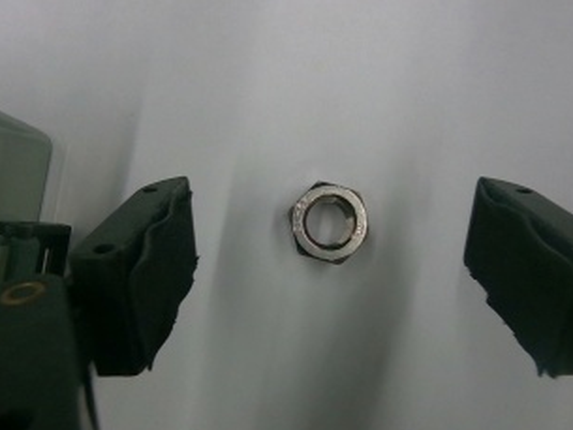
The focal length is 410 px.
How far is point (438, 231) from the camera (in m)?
0.124
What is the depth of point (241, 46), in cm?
12.0
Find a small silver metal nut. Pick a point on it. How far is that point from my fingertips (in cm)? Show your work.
Where the fingertips would meet: pixel (341, 245), depth ≈ 11.2 cm
Small silver metal nut: pixel (325, 194), depth ≈ 11.4 cm
Forward = object depth - fingertip depth = 11.4 - 11.2 = 0.2 cm
Right of the fingertips ≈ -0.4 cm
Down from the fingertips ≈ -1.4 cm
Total distance = sqrt(forward^2 + right^2 + down^2) = sqrt(0.2^2 + (-0.4)^2 + (-1.4)^2) = 1.5 cm
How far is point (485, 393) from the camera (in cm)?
12.4
